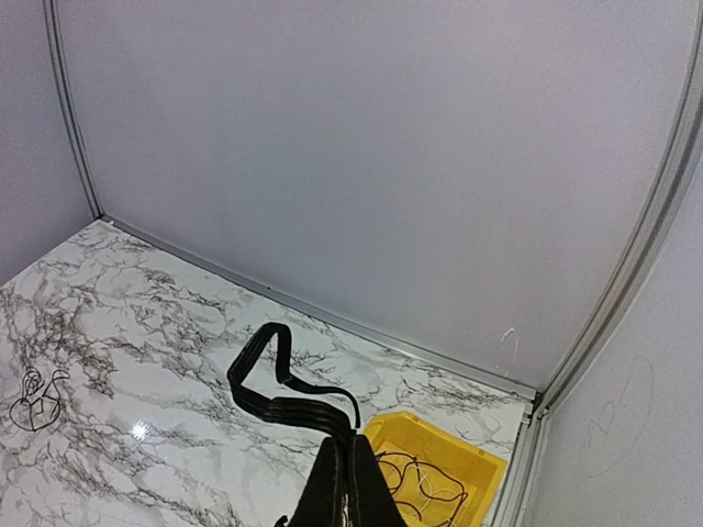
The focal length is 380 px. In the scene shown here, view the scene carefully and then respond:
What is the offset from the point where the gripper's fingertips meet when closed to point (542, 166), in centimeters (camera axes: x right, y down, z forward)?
(21.7, -15.5, 27.4)

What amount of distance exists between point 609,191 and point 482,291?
0.218m

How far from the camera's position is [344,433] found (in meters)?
0.093

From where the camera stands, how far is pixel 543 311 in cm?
46.0

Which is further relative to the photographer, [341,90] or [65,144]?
[65,144]

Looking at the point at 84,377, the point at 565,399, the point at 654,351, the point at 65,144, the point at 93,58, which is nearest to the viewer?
the point at 654,351

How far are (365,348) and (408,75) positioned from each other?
40.9 cm

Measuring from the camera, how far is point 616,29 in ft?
0.816

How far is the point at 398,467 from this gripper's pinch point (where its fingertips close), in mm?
395

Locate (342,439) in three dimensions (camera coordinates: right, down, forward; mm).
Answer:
(0, 47, 92)

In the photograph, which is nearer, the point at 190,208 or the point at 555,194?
the point at 555,194

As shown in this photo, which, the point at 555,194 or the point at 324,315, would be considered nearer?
the point at 555,194

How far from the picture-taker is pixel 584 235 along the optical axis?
0.380m

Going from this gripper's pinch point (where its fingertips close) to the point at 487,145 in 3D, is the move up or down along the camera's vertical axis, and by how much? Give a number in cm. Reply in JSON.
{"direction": "up", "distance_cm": 18.0}

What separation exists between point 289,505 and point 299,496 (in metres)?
0.017

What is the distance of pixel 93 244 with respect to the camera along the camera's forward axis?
32.19 inches

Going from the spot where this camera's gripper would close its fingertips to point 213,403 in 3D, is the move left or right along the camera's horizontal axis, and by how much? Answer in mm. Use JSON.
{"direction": "left", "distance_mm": 189}

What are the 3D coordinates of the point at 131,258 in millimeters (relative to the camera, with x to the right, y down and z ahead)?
(-483, -5, 775)

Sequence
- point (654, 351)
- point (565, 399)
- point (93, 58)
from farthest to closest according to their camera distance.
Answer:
1. point (93, 58)
2. point (565, 399)
3. point (654, 351)

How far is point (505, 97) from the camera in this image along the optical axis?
34.8cm

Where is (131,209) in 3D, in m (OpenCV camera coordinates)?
(-0.533, -0.130, 0.850)

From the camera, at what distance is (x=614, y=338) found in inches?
14.83

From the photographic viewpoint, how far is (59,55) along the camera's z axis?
67.5 cm

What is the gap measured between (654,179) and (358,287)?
448mm

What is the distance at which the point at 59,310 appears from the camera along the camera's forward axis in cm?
63.1

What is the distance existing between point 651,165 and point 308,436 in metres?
0.530

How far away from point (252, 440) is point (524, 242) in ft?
1.425
